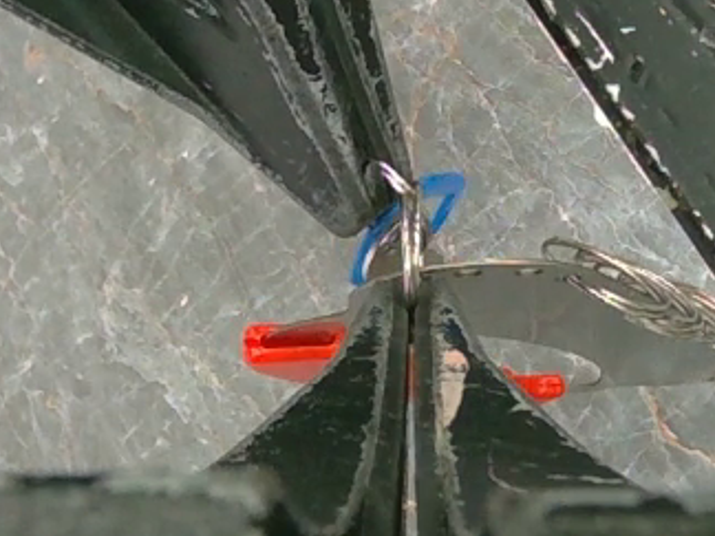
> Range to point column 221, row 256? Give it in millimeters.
485 mm.
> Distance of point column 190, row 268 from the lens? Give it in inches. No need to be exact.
19 in.
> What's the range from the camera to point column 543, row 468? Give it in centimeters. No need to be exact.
8 cm.
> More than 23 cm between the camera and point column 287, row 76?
No.
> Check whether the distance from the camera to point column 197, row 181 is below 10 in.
No.
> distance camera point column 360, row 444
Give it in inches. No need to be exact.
3 in.
